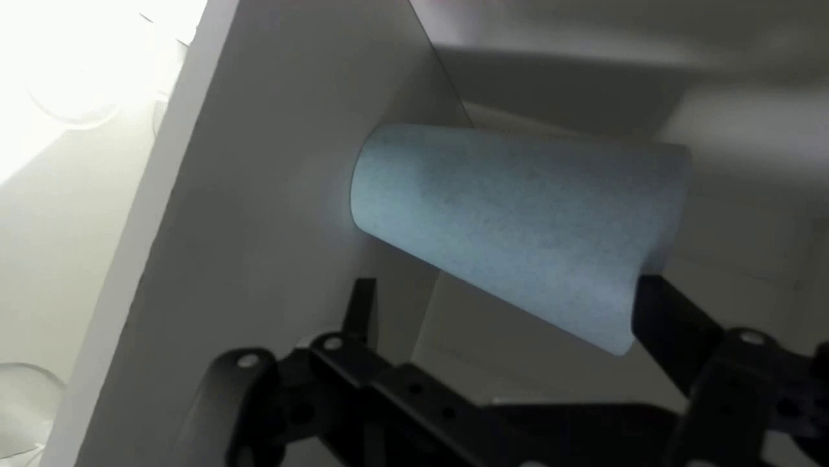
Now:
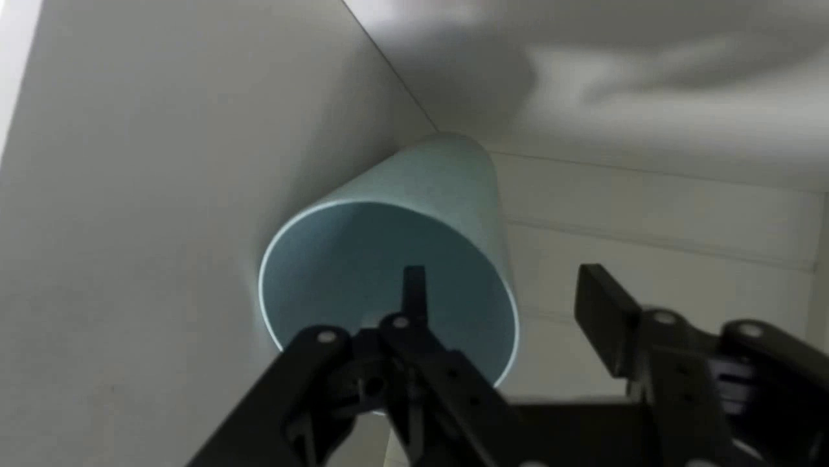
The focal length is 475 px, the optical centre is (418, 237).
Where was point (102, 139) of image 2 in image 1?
[250, 101]
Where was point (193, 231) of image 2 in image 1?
[289, 178]
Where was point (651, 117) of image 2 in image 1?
[662, 135]
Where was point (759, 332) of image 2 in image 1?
on the gripper
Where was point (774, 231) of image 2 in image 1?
[766, 250]
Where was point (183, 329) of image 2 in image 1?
[272, 252]
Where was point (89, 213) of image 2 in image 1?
[234, 152]
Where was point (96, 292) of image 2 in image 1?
[229, 209]
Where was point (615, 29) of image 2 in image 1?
[635, 57]
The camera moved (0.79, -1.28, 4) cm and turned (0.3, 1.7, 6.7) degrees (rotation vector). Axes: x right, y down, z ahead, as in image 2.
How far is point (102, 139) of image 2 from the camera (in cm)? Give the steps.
Same point in image 1: (250, 101)
Lens distortion: small
With the camera's turn undone = (250, 101) rotated by (-0.3, -1.7, -6.7) degrees = (219, 124)
Disparity in x = 219 − 102 = 117 px
Pixels from centre = 219 − 418 = -199 px
Depth = (focal length × move right − pixels from centre × move ahead) ÷ disparity = (475 × 0.79 − (-199) × 4) ÷ 117 = (375.25 − (-796)) ÷ 117 = 1171.25 ÷ 117 = 10.0 cm
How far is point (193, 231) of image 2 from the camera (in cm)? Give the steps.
Same point in image 1: (289, 178)
Lens distortion: small
With the camera's turn undone = (289, 178) rotated by (-0.3, -1.7, -6.7) degrees = (268, 196)
Disparity in x = 268 − 193 = 75 px
Pixels from centre = 268 − 418 = -150 px
Depth = (focal length × move right − pixels from centre × move ahead) ÷ disparity = (475 × 0.79 − (-150) × 4) ÷ 75 = (375.25 − (-600)) ÷ 75 = 975.25 ÷ 75 = 13.0 cm
